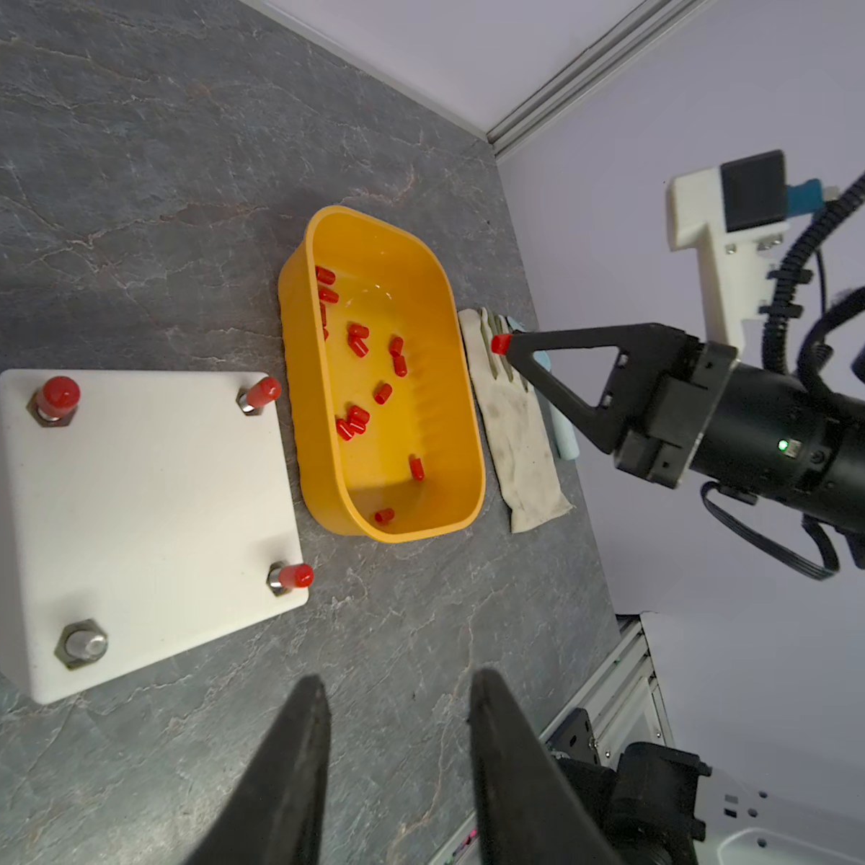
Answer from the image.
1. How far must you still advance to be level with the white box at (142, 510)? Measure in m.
around 0.093 meters
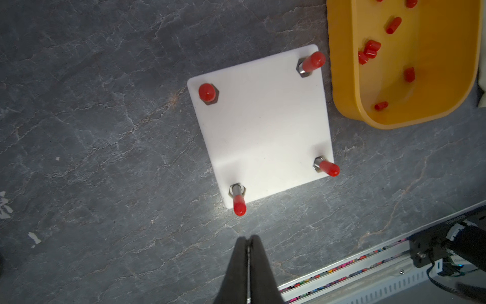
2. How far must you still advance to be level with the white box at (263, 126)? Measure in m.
around 0.072 meters
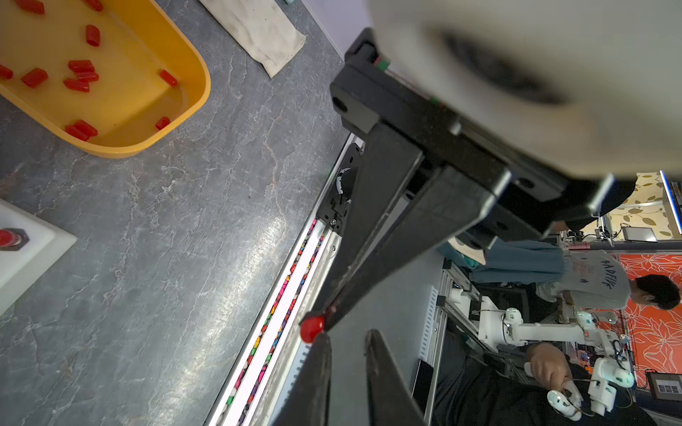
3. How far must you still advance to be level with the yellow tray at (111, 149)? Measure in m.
around 0.166 meters
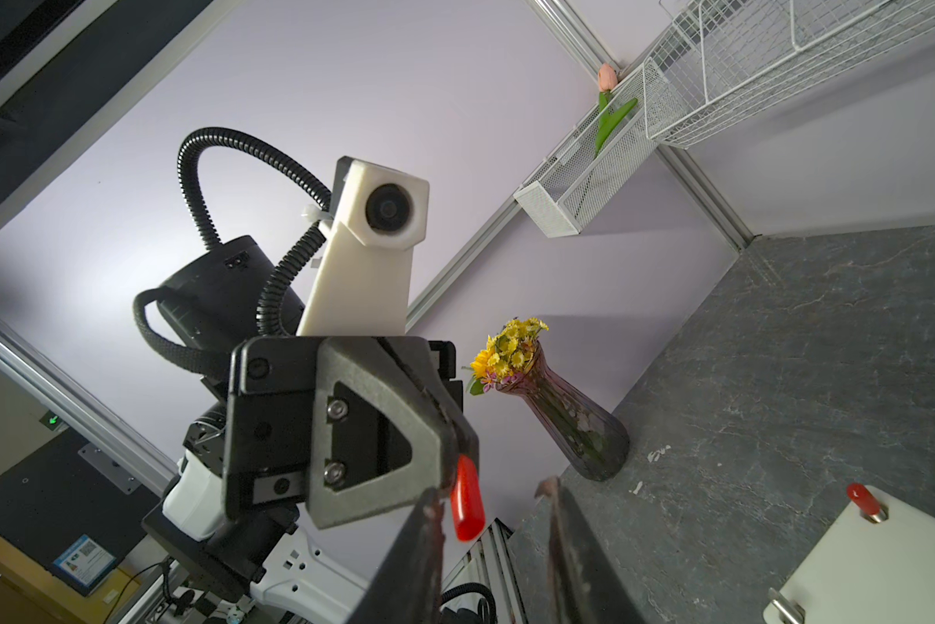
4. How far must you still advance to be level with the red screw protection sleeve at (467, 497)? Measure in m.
around 0.007 meters
